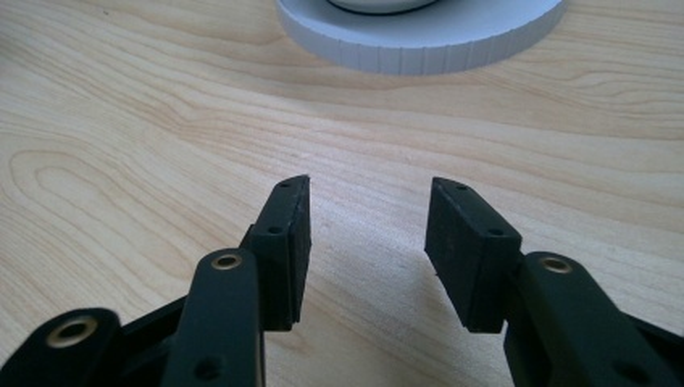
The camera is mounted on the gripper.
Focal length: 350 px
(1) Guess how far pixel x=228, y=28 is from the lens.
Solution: 0.208 m.
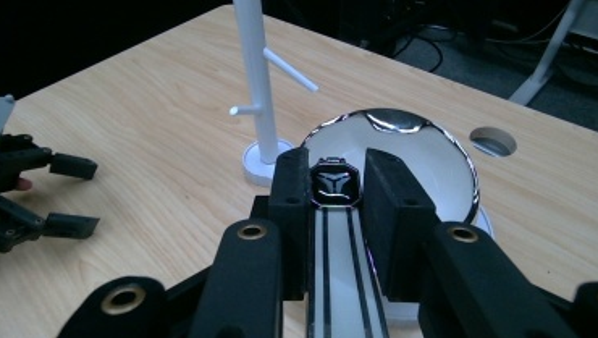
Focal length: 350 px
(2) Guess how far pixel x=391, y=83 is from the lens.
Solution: 0.475 m.
